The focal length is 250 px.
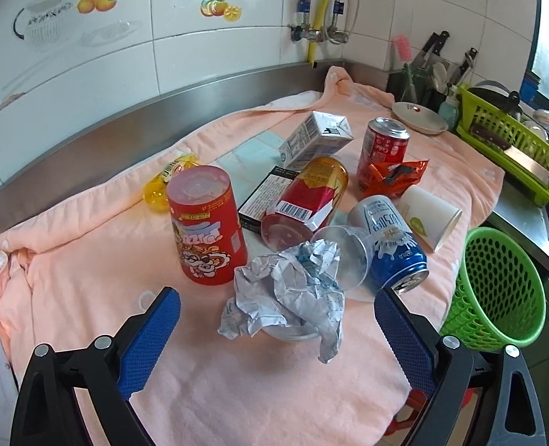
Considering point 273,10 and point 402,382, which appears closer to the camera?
point 402,382

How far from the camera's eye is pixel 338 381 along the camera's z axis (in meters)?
0.195

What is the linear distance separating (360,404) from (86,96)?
1.738 feet

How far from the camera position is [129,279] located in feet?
0.845

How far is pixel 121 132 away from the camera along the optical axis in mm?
337

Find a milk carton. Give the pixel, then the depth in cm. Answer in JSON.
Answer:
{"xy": [317, 136], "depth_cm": 31.1}

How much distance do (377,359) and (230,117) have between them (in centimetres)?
47.9

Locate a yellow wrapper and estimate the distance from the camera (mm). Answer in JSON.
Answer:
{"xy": [157, 192], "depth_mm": 318}

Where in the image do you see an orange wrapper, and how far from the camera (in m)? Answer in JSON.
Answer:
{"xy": [394, 177], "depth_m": 0.310}

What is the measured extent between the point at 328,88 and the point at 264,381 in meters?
0.712

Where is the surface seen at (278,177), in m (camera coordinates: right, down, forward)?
(0.006, -0.069, 0.370)

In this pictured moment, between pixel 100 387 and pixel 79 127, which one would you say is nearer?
pixel 100 387

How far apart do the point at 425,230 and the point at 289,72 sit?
1.630 feet

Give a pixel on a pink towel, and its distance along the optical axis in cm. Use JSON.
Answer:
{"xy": [236, 404], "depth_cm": 17.7}

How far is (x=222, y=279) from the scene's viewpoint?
0.248m

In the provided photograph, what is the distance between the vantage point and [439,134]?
580 millimetres

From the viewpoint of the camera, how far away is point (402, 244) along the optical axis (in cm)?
23.4

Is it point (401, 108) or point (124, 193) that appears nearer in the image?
point (124, 193)

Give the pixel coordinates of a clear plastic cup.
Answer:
(347, 258)

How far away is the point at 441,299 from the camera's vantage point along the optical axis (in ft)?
0.826

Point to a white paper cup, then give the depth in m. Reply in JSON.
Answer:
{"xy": [433, 217], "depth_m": 0.281}

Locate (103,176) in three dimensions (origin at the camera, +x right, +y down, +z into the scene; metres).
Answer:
(-0.291, -0.077, 0.349)

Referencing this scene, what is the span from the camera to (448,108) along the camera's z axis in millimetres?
579
